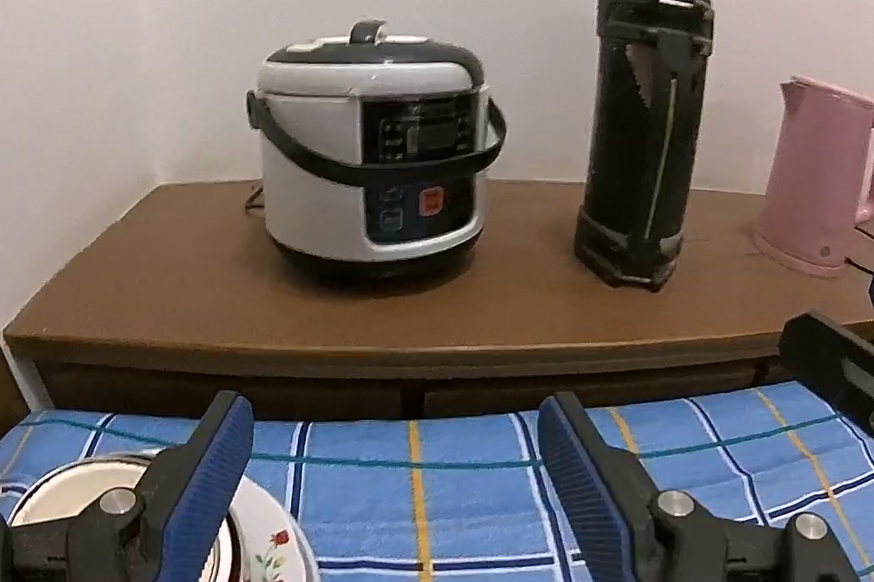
Operator: In the picture, is moving to the tall black flask from the centre a move away from or towards the right edge?
Robot: towards
Operator: In Hebrew reading order, which of the tall black flask or the rice cooker would be read last?
Robot: the rice cooker
Operator: To keep the part of the blue checked cloth at (766, 455) in the shot while discarding one half, right or left, which half goes?
Robot: left
